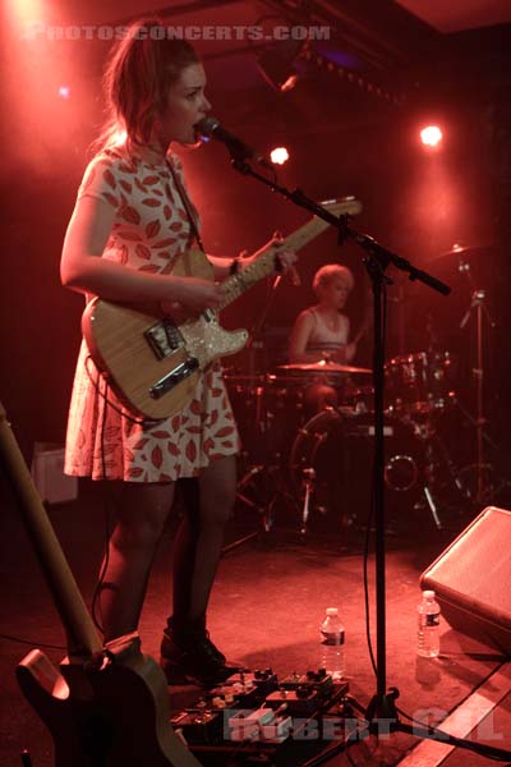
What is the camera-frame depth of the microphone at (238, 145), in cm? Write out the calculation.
Edge pixels: (205, 118), (270, 167)
Physical size parallel to the image plane ≈ 23.2 cm
Apparent size = √((270 - 205)² + (167 - 118)²) = 81 px
Focal length ≈ 920 px
Depth = focal length · physical size / apparent size = 920 · 23.2 / 81 = 263.5 cm
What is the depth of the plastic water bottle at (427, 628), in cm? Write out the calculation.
Edge pixels: (430, 590), (428, 658)
Physical size parallel to the image plane ≈ 25.4 cm
Apparent size = √((430 - 428)² + (658 - 590)²) = 68 px
Depth = focal length · physical size / apparent size = 920 · 25.4 / 68 = 343.6 cm
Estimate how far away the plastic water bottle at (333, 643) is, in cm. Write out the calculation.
Edge pixels: (332, 607), (332, 678)
Physical size parallel to the image plane ≈ 24.7 cm
Apparent size = 678 - 607 = 71 px
Depth = focal length · physical size / apparent size = 920 · 24.7 / 71 = 320.1 cm
